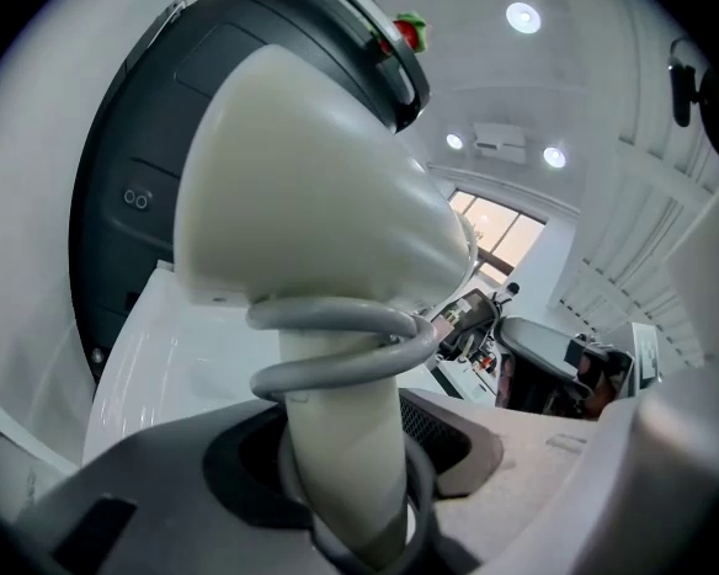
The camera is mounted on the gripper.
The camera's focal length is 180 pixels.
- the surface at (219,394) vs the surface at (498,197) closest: The surface at (219,394)
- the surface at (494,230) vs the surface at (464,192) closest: The surface at (494,230)
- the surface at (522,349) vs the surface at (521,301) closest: The surface at (522,349)
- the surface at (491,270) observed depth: 4.47 metres
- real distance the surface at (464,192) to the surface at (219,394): 7.70 metres
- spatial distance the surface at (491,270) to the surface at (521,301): 1.31 metres
